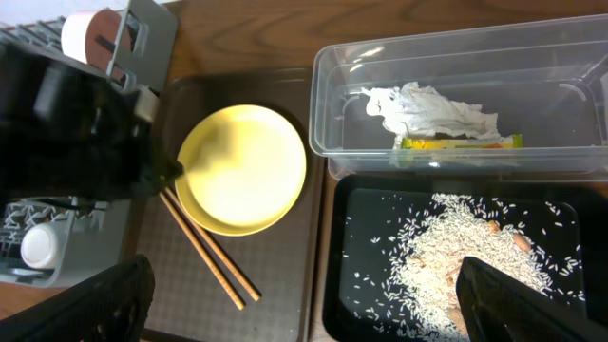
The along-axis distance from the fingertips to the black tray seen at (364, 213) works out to 26 cm.
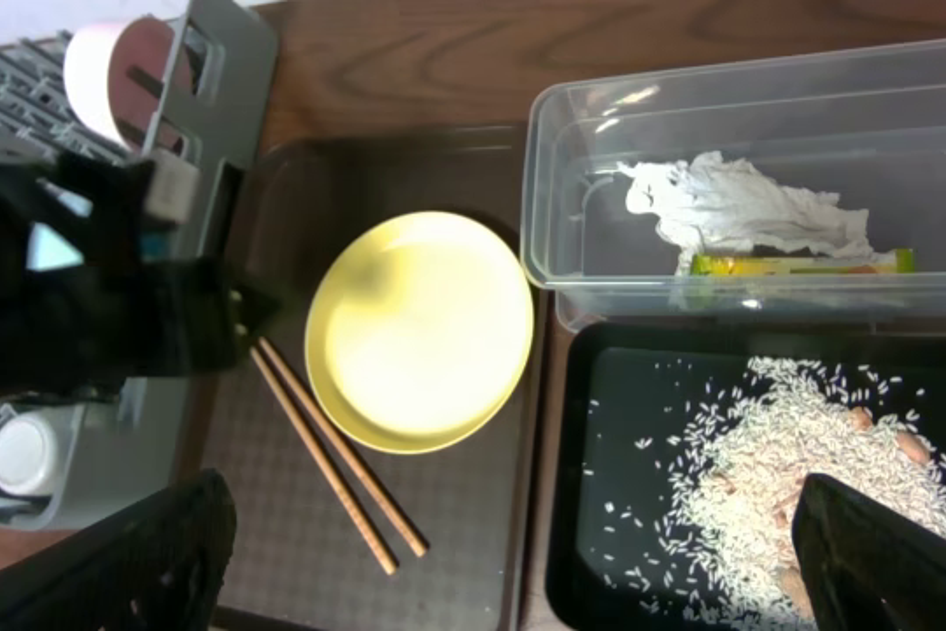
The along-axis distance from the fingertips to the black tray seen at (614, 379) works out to 27 cm.
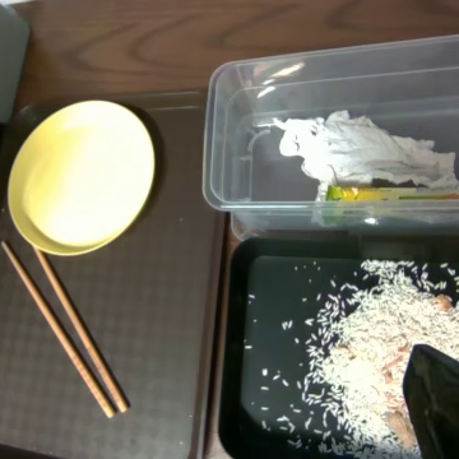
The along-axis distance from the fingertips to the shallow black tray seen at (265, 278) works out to 27 cm.
